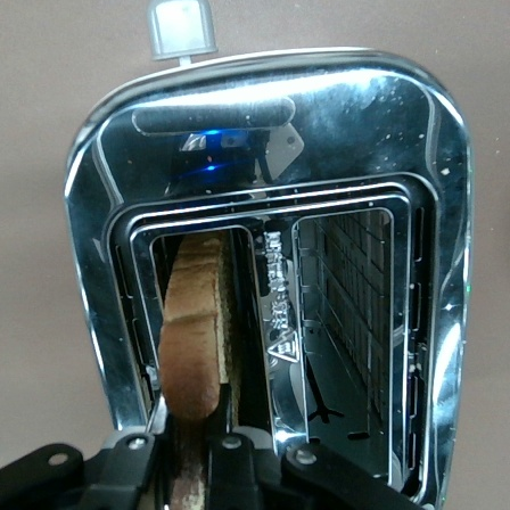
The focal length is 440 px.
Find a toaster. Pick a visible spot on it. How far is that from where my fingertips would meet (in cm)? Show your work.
Where the fingertips would meet: at (194, 408), depth ≈ 16.4 cm
Toaster: at (326, 156), depth ≈ 15.1 cm
Ahead = object depth - fingertip depth = 15.1 - 16.4 = -1.3 cm
Right of the fingertips ≈ 4.6 cm
Down from the fingertips ≈ -9.1 cm
Straight-line distance = √(ahead² + right² + down²) = √((-1.3)² + 4.6² + (-9.1)²) = 10.3 cm
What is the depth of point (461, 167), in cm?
15.4
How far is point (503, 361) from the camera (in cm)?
40.2
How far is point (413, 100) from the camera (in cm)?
14.5
